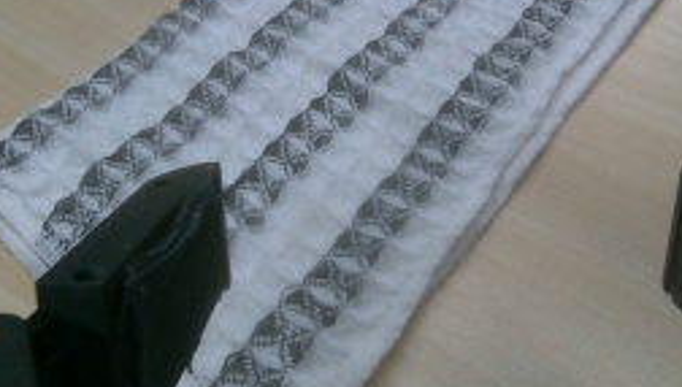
How far would I have to move to get from the surface at (502, 312) to the surface at (364, 290) in a straight line? A rough figure will do. Answer: 3 centimeters
I need to know: is the surface at (502, 312) over 32 centimeters from the camera? Answer: no
Where along the depth axis is the surface at (480, 85), counting from the camera? A rough figure will do. Answer: 18 centimeters
